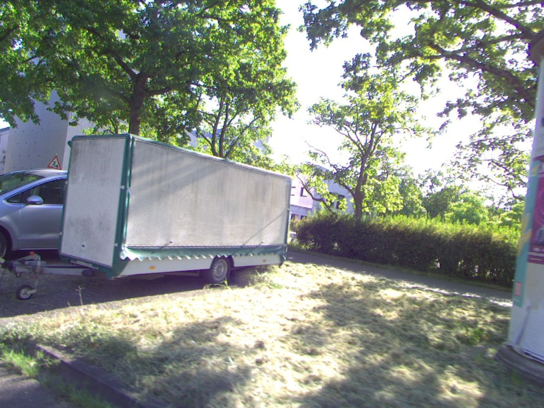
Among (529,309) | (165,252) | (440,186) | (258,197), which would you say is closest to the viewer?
(529,309)

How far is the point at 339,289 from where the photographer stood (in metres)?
8.44

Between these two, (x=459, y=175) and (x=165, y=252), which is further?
(x=459, y=175)

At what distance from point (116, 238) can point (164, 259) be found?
90cm

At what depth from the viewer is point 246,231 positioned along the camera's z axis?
788 centimetres

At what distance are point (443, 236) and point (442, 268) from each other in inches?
46.3

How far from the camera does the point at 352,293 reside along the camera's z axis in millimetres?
8098

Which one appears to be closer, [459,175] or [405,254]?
[459,175]

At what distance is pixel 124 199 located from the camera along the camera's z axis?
5.62 meters

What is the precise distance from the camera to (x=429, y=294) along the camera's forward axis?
30.6 feet

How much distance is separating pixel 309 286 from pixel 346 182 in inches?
392

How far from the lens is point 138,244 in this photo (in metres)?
5.85

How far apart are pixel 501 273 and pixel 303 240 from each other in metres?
8.02

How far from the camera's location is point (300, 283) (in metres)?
8.44

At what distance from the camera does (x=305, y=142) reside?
1906 cm

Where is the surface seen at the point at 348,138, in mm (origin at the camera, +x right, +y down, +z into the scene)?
(3259, -2648, 17013)

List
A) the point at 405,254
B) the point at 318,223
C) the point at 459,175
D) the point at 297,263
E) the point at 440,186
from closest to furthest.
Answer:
the point at 297,263
the point at 459,175
the point at 405,254
the point at 318,223
the point at 440,186

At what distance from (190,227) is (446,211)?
62.5 metres

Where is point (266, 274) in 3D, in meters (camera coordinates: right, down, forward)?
(-0.11, 1.38, 8.10)

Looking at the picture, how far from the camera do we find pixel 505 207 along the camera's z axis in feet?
193

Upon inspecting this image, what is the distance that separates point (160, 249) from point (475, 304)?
674 centimetres

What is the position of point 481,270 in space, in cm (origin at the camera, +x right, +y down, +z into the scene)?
(750, 228, 1413)

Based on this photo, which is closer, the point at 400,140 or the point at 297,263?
the point at 297,263
